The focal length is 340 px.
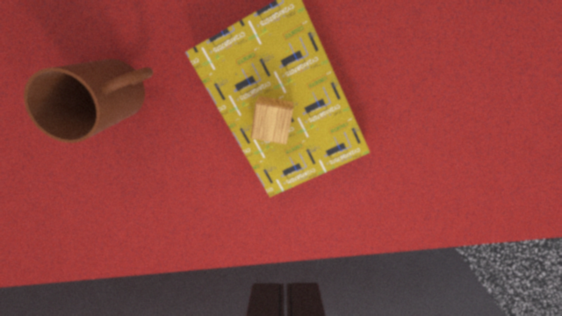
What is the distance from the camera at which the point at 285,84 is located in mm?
357

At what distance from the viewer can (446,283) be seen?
765 mm

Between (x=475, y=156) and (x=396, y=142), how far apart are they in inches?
3.94

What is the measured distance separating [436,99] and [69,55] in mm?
432

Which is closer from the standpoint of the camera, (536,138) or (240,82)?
(240,82)

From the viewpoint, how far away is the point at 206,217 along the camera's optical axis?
1.514ft

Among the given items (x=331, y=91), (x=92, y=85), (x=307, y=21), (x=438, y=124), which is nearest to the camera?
(x=92, y=85)

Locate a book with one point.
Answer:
[286,73]

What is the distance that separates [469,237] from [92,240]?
0.528m

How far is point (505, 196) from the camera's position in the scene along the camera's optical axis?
1.417 feet

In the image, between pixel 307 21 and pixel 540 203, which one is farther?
pixel 540 203

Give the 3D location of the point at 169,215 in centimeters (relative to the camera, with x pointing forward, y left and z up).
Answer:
(46.3, 15.5, -7.9)

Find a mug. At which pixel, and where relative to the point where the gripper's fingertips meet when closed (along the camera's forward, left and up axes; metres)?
[75,104], offset (0.252, 0.231, 0.113)

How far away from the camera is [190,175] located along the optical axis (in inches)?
17.33

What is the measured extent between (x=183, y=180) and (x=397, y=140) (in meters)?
0.278

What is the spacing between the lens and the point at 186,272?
933 millimetres

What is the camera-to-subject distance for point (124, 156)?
1.425 feet

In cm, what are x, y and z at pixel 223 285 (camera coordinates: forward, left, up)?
(86.1, 14.8, -32.8)

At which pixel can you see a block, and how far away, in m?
(271, 119), 0.333 m

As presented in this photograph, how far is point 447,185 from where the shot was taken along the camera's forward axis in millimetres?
430
